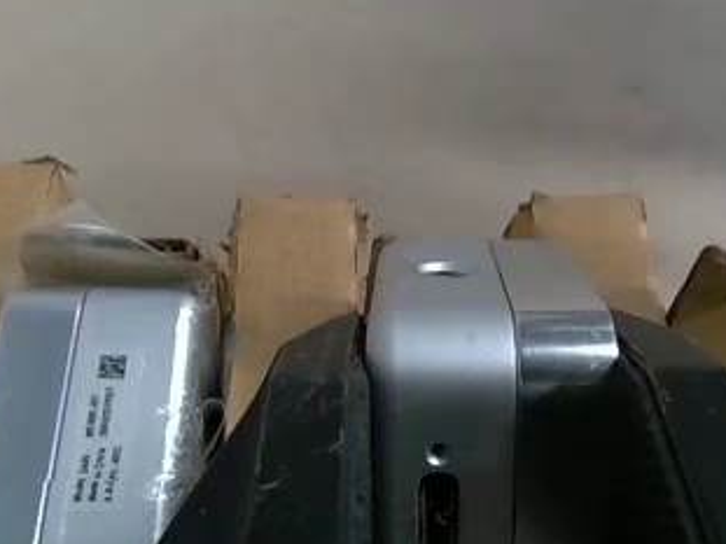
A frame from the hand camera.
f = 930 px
Q: Say the depth of the surface at (24, 363). (Unit: inches) Roughly is fine. Leave out the unit.
A: 4
Q: How far away does the surface at (589, 335) sit from the point where this was shot (inches)? Roughly is fine. Leave out the unit.
A: 3
Q: Distance of the surface at (59, 349) relative to the surface at (720, 206) (inches)? Roughly is fine. Leave out the unit.
A: 6
Q: Give me the range from the camera to the surface at (720, 206). (Unit: inches) Roughly is fine. Leave out the unit.
A: 8
Q: What is the distance between the surface at (626, 510) and the surface at (24, 363), measured point to point (inches)? Roughly is fine. Leave out the unit.
A: 3
